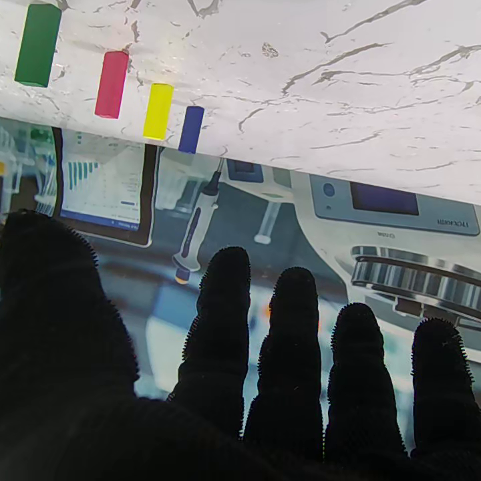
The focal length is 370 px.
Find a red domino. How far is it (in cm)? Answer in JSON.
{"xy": [115, 61], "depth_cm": 24.6}
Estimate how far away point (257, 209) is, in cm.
80.3
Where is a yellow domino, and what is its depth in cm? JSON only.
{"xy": [160, 89], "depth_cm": 29.2}
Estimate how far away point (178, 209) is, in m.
0.863
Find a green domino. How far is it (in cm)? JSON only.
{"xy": [35, 45], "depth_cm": 19.8}
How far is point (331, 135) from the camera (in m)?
0.319
